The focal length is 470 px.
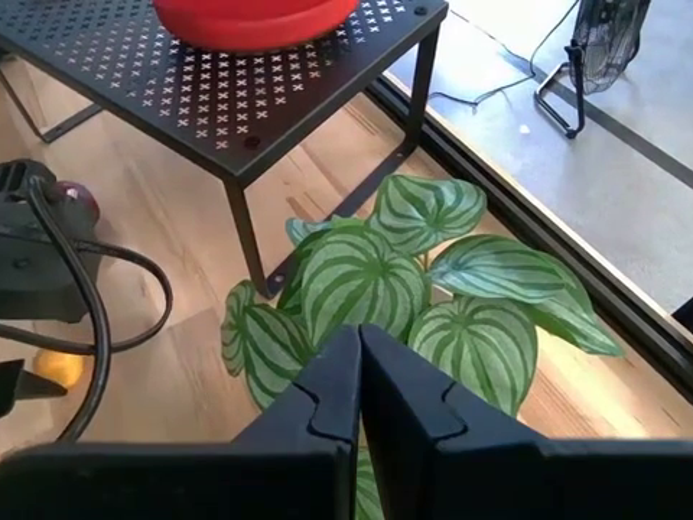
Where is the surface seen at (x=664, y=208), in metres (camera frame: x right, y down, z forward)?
(1.003, -0.162, 1.522)

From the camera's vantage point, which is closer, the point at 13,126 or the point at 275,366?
the point at 275,366

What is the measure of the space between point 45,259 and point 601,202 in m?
1.64

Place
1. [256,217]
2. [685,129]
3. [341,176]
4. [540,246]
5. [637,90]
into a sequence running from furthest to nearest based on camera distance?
[637,90], [685,129], [341,176], [256,217], [540,246]

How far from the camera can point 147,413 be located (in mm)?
300

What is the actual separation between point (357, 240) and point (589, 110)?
1.92 m

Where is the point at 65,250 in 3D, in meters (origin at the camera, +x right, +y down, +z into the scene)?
(-0.131, -0.004, 0.208)

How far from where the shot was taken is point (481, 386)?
199 mm

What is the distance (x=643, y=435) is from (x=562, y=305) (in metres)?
0.16

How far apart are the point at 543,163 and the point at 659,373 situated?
57.39 inches

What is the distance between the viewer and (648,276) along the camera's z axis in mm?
1375

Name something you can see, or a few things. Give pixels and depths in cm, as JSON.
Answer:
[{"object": "striped leafy plant", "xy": [428, 289], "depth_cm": 19.9}]

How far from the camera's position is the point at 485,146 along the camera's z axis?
169.3 centimetres

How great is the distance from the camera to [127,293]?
1.159ft

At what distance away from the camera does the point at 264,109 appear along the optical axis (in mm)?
268

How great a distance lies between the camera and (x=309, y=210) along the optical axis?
1.328ft

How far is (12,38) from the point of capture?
317 millimetres

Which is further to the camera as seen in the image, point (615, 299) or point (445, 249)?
point (615, 299)
